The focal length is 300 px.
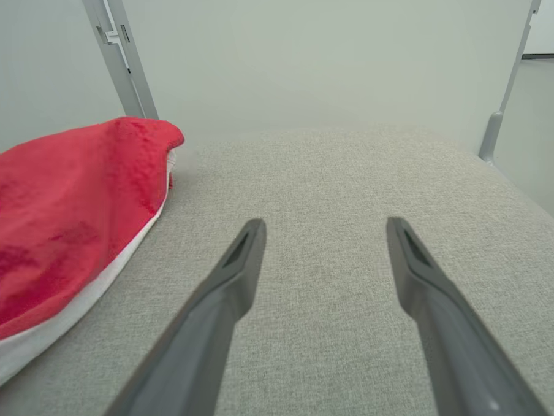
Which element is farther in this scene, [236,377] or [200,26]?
[200,26]

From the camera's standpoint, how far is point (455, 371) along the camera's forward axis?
0.06 metres

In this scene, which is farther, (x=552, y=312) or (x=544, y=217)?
(x=544, y=217)

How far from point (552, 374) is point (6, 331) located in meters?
0.32

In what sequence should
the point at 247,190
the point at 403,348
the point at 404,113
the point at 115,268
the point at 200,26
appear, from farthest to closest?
the point at 404,113 > the point at 200,26 > the point at 247,190 > the point at 115,268 > the point at 403,348

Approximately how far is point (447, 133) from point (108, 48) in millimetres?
916

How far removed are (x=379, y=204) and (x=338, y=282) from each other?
0.11 m

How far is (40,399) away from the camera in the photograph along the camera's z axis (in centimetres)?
18.8

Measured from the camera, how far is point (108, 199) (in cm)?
27.4

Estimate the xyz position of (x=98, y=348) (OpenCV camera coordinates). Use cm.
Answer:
(-11.4, 9.0, 20.7)

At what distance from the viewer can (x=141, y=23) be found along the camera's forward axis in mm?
681

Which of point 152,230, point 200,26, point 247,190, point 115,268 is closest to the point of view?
point 115,268

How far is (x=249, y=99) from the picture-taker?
0.78 m

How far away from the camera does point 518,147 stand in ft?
5.03

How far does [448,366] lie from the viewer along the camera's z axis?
59 mm

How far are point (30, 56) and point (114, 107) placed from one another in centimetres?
19.0

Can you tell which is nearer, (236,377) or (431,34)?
(236,377)

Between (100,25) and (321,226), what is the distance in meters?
0.72

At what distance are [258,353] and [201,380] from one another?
0.470 ft

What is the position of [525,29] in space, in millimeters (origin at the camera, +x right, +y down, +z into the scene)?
(648, -470, 695)

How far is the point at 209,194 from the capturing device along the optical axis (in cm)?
32.9

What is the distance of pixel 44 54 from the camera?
0.71 meters

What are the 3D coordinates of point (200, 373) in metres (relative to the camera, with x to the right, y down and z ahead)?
(-0.015, 0.033, 0.063)
